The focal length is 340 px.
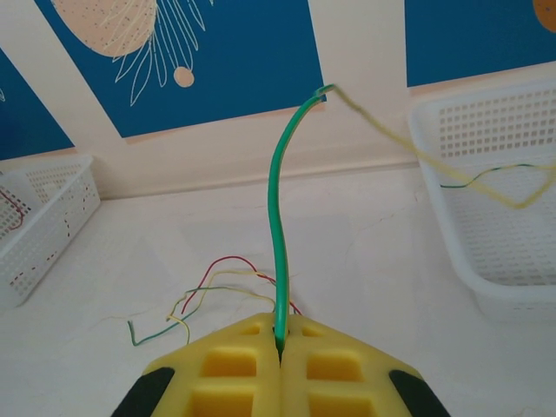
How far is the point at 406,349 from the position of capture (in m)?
0.356

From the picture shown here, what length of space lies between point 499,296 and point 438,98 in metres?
0.348

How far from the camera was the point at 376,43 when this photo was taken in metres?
0.484

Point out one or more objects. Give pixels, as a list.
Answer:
- green wire (277, 216)
- pale yellow wire (403, 142)

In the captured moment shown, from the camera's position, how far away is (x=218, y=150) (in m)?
0.661

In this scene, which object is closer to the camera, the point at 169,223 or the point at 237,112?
the point at 237,112

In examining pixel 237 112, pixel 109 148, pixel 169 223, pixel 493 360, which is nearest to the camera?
pixel 493 360

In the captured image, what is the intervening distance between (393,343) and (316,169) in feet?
1.185

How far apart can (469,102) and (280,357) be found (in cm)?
54.3

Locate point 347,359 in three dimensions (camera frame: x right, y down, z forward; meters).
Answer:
(0.015, 0.032, 0.071)

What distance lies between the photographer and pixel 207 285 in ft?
1.638

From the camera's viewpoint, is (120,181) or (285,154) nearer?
(285,154)

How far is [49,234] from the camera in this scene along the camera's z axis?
616 mm

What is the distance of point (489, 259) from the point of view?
40.1 cm

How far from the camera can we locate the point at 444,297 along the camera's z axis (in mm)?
388

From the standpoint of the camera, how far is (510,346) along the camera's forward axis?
1.088ft

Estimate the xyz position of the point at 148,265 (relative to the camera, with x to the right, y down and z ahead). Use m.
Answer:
(-0.212, 0.095, 0.567)

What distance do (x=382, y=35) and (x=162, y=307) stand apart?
0.498 meters
